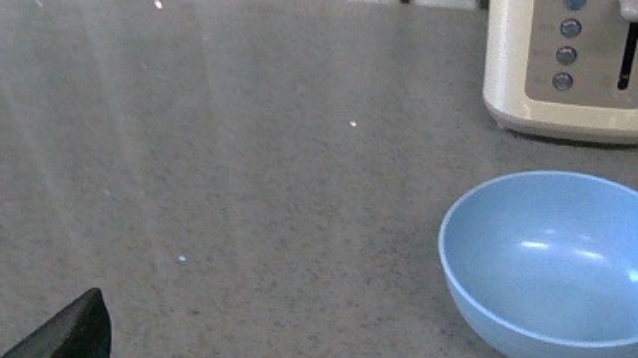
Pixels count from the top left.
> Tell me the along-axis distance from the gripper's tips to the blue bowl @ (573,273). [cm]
25.5 centimeters
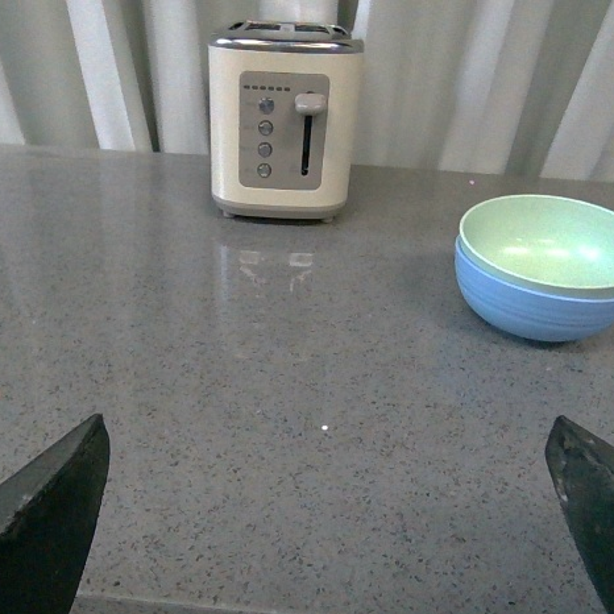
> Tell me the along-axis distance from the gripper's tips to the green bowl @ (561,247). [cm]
33.8 centimeters
